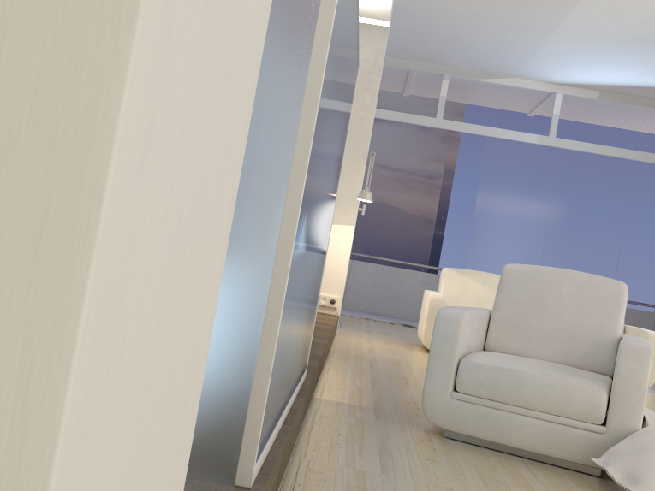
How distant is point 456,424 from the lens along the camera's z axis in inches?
133

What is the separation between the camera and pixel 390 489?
2.45 meters

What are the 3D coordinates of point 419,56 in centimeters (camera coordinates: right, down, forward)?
(123, -251, 1006)

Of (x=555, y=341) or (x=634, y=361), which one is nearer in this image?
(x=634, y=361)

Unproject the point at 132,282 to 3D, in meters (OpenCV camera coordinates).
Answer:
(-0.11, 0.02, 0.43)

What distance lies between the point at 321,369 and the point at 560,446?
1.71 meters

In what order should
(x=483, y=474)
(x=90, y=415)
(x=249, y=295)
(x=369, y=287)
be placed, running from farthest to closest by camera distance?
1. (x=369, y=287)
2. (x=483, y=474)
3. (x=249, y=295)
4. (x=90, y=415)

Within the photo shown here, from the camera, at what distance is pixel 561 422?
3.21 meters

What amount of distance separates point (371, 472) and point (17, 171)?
2.41 metres

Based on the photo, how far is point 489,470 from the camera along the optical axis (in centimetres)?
296

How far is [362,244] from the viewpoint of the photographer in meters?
16.1

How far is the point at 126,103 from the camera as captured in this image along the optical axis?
0.37 m

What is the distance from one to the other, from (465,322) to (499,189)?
713cm

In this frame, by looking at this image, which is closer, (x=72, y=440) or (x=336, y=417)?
(x=72, y=440)

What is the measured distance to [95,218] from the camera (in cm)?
37

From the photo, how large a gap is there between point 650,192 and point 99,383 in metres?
10.8

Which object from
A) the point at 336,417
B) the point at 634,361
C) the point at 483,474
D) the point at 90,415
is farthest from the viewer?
the point at 336,417

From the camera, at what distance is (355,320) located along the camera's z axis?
9.82 m

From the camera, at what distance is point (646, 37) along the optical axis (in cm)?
794

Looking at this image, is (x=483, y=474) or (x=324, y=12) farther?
(x=483, y=474)

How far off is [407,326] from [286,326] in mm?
8487

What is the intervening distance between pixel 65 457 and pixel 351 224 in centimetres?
739

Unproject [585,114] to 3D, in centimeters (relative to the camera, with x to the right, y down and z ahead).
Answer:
(382, -195, 1124)
